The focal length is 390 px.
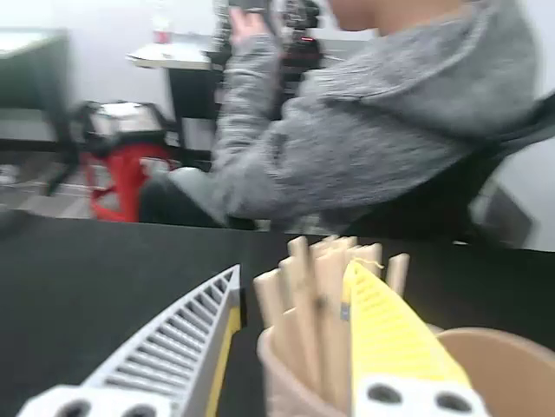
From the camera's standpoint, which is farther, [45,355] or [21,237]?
[21,237]

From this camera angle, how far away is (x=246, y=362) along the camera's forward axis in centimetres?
38.0

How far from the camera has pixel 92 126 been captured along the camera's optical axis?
1.404 m

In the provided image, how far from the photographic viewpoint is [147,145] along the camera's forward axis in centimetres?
150.8

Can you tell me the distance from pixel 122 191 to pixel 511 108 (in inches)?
54.43

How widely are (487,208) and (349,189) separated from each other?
1296 mm

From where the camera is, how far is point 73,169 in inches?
83.49

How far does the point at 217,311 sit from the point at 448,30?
48.0 centimetres

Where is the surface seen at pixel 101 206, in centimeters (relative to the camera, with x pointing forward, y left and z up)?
(167.1, 70.2, -1.0)

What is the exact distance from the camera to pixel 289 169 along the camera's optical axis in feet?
1.886

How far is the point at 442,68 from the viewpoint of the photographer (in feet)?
1.511

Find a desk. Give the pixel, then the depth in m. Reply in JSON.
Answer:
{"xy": [169, 59], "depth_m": 1.361}

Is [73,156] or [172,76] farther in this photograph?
[73,156]

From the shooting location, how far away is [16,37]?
1.748m

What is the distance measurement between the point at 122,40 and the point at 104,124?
71.7 centimetres

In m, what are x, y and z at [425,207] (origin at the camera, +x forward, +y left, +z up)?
(0.606, -0.241, -0.005)

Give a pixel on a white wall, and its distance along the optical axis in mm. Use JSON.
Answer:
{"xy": [105, 39], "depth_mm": 1901}

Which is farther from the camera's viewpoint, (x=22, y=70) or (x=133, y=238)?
(x=22, y=70)

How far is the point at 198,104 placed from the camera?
175.2 cm
